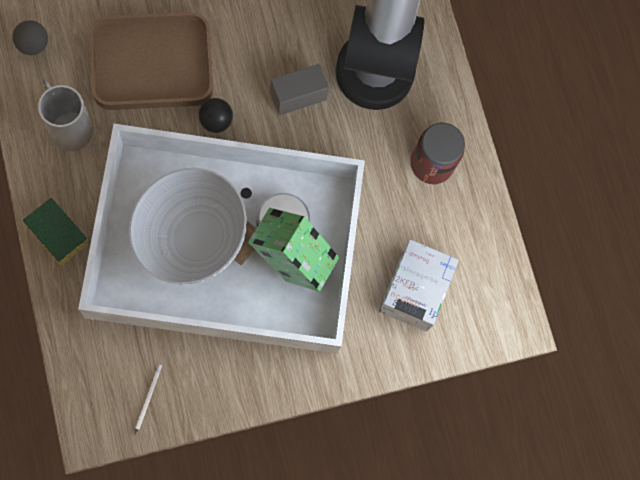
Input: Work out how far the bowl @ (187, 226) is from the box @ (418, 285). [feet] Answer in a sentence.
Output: My estimate is 1.2 feet.
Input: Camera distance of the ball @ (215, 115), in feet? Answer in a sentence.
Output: It's about 5.7 feet away.
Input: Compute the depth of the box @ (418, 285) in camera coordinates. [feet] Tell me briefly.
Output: Roughly 5.5 feet from the viewpoint.
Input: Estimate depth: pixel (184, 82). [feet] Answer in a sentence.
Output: Pixel (184, 82) sits about 5.9 feet away.
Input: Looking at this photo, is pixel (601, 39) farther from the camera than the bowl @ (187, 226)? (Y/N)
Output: Y
